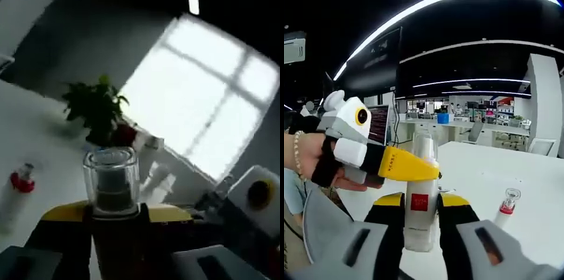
(1) How far away from the viewer does the surface at x=42, y=71 sit? [m] No need to be exact.
Solution: 2.8 metres
(2) What's the camera's distance to the surface at x=176, y=141? [m] No need to be exact.
Solution: 2.4 metres
(3) Is the potted plant at x=95, y=105 located more distant from the camera compared to the surface at x=24, y=55? Write 1 for yes and 0 for no.
Solution: 0
(4) Need the closer of the surface at x=222, y=254 and the surface at x=114, y=42 to the camera.
Solution: The surface at x=222, y=254
